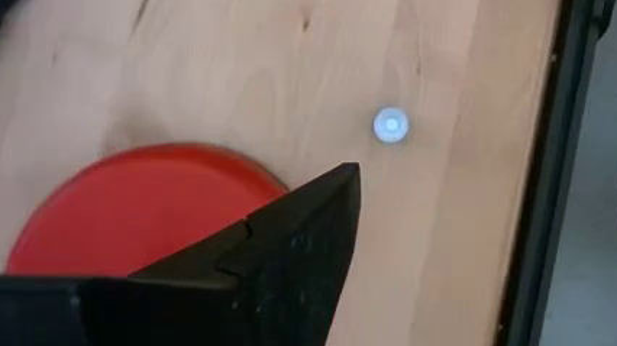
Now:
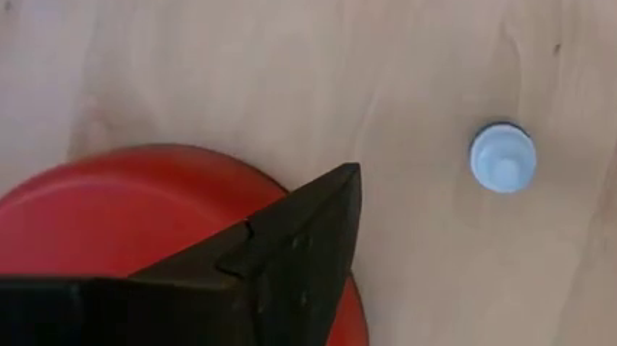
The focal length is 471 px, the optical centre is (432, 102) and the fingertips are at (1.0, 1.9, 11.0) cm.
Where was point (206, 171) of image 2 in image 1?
[207, 157]
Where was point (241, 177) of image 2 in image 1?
[231, 159]
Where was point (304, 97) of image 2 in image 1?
[269, 107]
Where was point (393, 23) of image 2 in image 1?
[323, 60]
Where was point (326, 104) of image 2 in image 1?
[283, 110]
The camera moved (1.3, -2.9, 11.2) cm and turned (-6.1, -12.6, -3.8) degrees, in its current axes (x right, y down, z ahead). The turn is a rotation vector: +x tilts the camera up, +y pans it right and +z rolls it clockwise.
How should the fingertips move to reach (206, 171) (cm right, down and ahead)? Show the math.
In image 1: (207, 157)
Lens distortion: small
Corrected for the turn = (207, 157) rotated by (6.1, 12.6, 3.8) degrees = (323, 94)
Parallax in x = 323 - 206 = 117 px
Pixels from centre = 323 - 432 = -109 px
Depth = (focal length * move right - pixels from centre * move ahead) / parallax = (471 * 1.3 - (-109) * 11.2) / 117 = (612.3 - (-1220.8)) / 117 = 1833.1 / 117 = 15.7 cm
Right of the camera = (x - centre x) * depth / focal length = (206 - 432) * 15.7 / 471 = -7.5 cm
Down from the camera = (y - centre y) * depth / focal length = (171 - 102) * 15.7 / 471 = 2.3 cm
Offset = (right, down, depth) - fingertips = (-7.5, 2.3, 15.7) - (1.0, 1.9, 11.0) = (-8.5, 0.4, 4.7) cm
Would the fingertips close on that exact spot? no
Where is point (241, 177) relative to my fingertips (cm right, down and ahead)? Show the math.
In image 1: (231, 159)
Lens distortion: small
Corrected for the turn = (231, 159) rotated by (6.1, 12.6, 3.8) degrees = (344, 97)
Parallax in x = 344 - 241 = 103 px
Pixels from centre = 344 - 432 = -88 px
Depth = (focal length * move right - pixels from centre * move ahead) / parallax = (471 * 1.3 - (-88) * 11.2) / 103 = (612.3 - (-985.6)) / 103 = 1597.9 / 103 = 15.5 cm
Right of the camera = (x - centre x) * depth / focal length = (241 - 432) * 15.5 / 471 = -6.3 cm
Down from the camera = (y - centre y) * depth / focal length = (177 - 102) * 15.5 / 471 = 2.5 cm
Offset = (right, down, depth) - fingertips = (-6.3, 2.5, 15.5) - (1.0, 1.9, 11.0) = (-7.3, 0.6, 4.5) cm
Would the fingertips close on that exact spot? no
